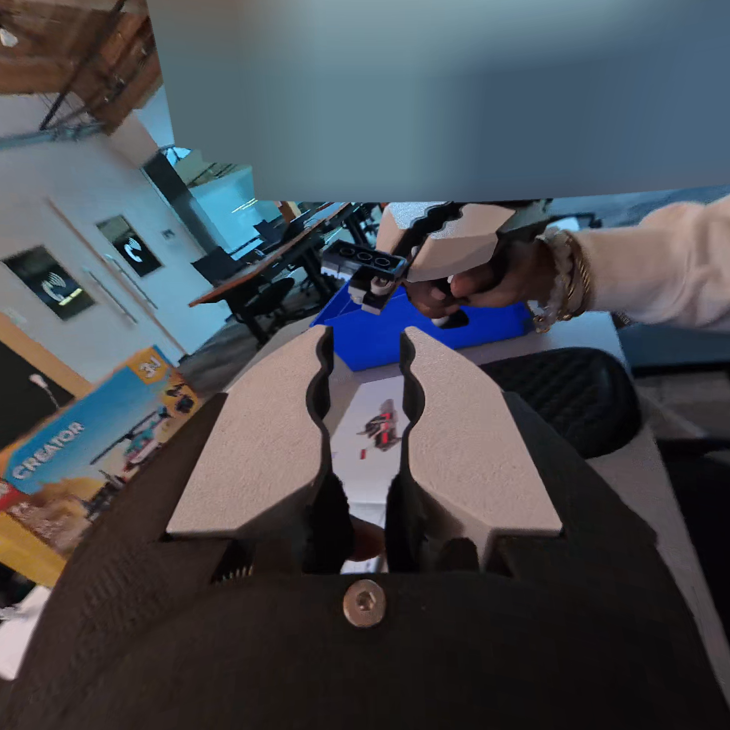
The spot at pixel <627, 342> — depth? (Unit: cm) roughly 43.3 cm
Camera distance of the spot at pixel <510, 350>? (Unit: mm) roughly 412 mm
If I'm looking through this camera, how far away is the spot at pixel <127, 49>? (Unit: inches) roughly 158.6 in
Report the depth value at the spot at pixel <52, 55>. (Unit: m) roughly 3.783 m
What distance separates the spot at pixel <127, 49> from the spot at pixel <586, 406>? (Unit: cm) roughly 595.8 cm
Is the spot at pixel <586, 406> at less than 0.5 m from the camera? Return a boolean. true
